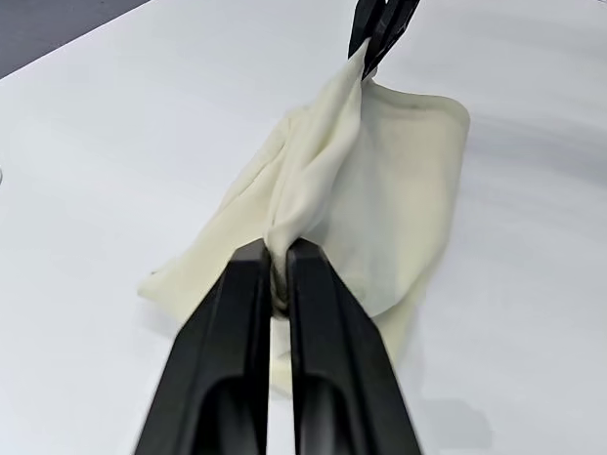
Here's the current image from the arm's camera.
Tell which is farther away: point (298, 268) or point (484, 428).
point (484, 428)

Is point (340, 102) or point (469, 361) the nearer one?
point (340, 102)

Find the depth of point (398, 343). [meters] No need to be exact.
0.17 m

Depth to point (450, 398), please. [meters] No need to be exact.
0.15 m

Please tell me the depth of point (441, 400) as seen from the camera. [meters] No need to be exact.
0.15 m

